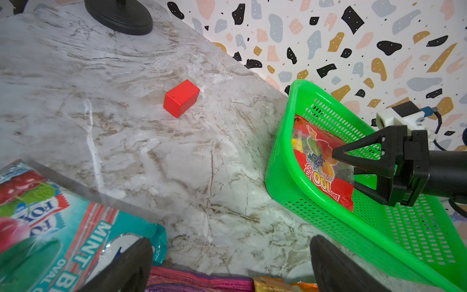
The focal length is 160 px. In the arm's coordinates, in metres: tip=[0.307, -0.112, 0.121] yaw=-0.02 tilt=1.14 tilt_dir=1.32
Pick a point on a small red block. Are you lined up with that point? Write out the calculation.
Small red block: at (182, 96)
Where the gripper would land, going straight down: (183, 259)
Error right in the image ≈ -0.042 m
Error up in the image ≈ 0.197 m
Image right, in the arm's axes = (cos(yaw), sin(yaw)) = (cos(-0.02), sin(-0.02)) = (1.000, -0.020)
Image up, in the arm's axes = (-sin(yaw), cos(yaw)) = (0.020, 1.000)
Move = error right * image right + error up * image up = -0.042 * (1.000, -0.020) + 0.197 * (0.020, 1.000) = (-0.038, 0.198) m
Target = tip + move = (0.307, -0.112) + (-0.038, 0.198) = (0.269, 0.086) m
Distance to move = sqrt((-0.038)^2 + 0.198^2) = 0.202 m
Lined up (within 0.02 m)? 0.202 >= 0.02, so no
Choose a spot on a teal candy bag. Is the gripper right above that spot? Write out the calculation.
Teal candy bag: at (64, 235)
Where the gripper would land, going straight down: (183, 259)
Error right in the image ≈ -0.101 m
Error up in the image ≈ 0.010 m
Image right, in the arm's axes = (cos(yaw), sin(yaw)) = (cos(-0.02), sin(-0.02)) = (1.000, -0.020)
Image up, in the arm's axes = (-sin(yaw), cos(yaw)) = (0.020, 1.000)
Move = error right * image right + error up * image up = -0.101 * (1.000, -0.020) + 0.010 * (0.020, 1.000) = (-0.101, 0.012) m
Target = tip + move = (0.307, -0.112) + (-0.101, 0.012) = (0.206, -0.100) m
Distance to move = sqrt((-0.101)^2 + 0.012^2) = 0.102 m
Lined up (within 0.02 m)? 0.102 >= 0.02, so no
